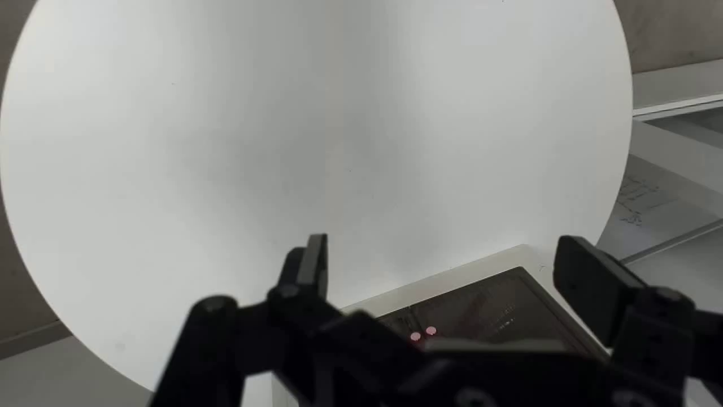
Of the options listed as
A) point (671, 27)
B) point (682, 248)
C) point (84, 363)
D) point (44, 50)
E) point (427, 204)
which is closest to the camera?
point (44, 50)

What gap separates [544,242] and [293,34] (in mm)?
539

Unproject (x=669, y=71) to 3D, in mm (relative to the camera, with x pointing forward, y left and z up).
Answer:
(1505, -1110, 483)

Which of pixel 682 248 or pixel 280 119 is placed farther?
pixel 682 248

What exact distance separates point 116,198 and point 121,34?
0.205 m

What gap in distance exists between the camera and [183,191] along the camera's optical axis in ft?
1.809

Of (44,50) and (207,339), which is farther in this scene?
(44,50)

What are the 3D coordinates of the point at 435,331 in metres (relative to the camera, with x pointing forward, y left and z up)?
(0.614, -0.108, -0.188)

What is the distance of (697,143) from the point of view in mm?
965

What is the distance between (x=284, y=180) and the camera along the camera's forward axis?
22.62 inches

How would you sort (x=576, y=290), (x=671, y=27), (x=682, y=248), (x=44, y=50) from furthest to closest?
(x=671, y=27) → (x=682, y=248) → (x=44, y=50) → (x=576, y=290)

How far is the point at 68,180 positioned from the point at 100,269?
0.447ft

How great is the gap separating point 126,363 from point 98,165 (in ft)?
1.105

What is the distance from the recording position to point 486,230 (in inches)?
27.18

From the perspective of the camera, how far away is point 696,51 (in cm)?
155.2

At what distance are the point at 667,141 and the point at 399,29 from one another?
83.6 cm

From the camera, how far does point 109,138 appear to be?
502mm

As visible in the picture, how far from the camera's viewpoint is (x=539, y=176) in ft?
2.170

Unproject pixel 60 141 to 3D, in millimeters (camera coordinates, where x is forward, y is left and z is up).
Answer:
(492, 359, 75)

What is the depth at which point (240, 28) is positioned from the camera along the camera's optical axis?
1.562 ft

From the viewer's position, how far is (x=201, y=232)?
0.585 m

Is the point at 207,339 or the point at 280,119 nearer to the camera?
the point at 207,339

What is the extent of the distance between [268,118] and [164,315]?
349 millimetres
